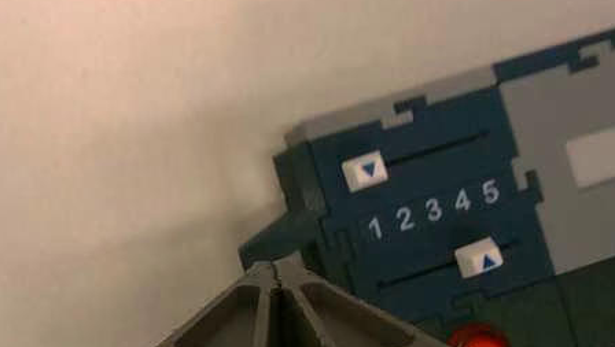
Where along the depth axis is the top slider @ (364,172), counting from the camera? Answer in metres. No need to be exact. Tell me briefly.
Depth: 0.28 m.
Where along the depth axis is the point at (166,273), counting from the camera? Answer in metres. No need to be exact. Tell me briefly.
Depth: 0.36 m.
Where along the depth axis is the point at (277,237), counting from the camera? Answer in metres. No need to be exact. Tell me briefly.
Depth: 0.28 m.
Where along the depth axis is the point at (155,207), counting from the camera? Answer in metres. No need to be exact. Tell me briefly.
Depth: 0.36 m.
Where along the depth axis is the point at (253,316), counting from the camera? Answer in metres. No need to be exact. Tell me briefly.
Depth: 0.10 m.
